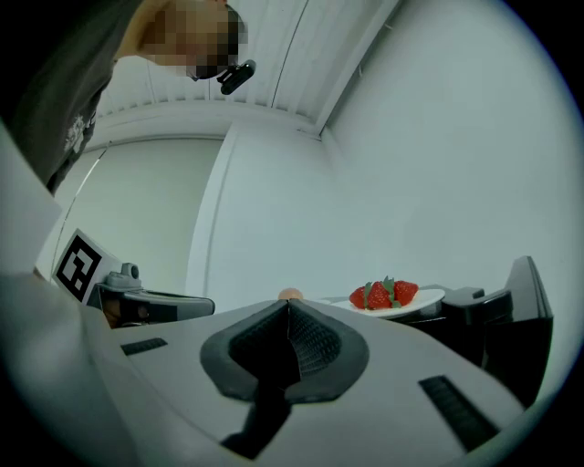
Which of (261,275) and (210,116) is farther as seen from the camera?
(210,116)

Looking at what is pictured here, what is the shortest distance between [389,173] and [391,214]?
0.892ft

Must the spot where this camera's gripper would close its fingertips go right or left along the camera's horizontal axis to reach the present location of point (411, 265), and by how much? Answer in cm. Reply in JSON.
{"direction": "right", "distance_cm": 65.3}

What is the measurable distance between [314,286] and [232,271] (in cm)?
45.4

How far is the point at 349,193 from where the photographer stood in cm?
104.9

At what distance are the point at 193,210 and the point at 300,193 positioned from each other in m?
0.804

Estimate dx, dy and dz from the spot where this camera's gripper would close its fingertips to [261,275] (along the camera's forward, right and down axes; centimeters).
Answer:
(58.6, -15.3, 16.8)

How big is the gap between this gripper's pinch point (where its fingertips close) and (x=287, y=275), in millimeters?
655

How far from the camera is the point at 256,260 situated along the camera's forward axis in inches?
28.26

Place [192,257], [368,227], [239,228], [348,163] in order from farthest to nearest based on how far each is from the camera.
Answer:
1. [348,163]
2. [368,227]
3. [239,228]
4. [192,257]

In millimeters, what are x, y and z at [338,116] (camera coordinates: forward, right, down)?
(1206, 501, -1282)

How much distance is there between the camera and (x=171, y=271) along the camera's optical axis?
27.07 inches

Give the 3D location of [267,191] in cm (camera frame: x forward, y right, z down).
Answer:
(91.7, -16.7, -28.3)

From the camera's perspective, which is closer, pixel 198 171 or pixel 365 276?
pixel 365 276

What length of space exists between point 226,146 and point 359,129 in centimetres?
112.9

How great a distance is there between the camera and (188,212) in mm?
866

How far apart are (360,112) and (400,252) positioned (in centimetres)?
119.2

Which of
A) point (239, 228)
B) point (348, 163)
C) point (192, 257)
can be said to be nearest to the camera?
point (192, 257)

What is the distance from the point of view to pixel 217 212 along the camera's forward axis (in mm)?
748

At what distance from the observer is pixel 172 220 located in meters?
0.805

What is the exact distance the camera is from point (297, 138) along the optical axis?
1.332 meters

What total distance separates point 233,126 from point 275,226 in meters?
1.167

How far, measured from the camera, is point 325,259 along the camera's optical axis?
0.845 meters

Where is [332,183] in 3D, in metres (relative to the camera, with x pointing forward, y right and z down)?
(1.170, 0.360, -0.443)

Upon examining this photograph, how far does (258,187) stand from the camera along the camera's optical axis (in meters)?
0.909

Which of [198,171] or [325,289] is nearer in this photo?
[325,289]

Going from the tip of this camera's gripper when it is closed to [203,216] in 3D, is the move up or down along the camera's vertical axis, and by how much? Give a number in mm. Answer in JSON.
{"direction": "up", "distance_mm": 148}
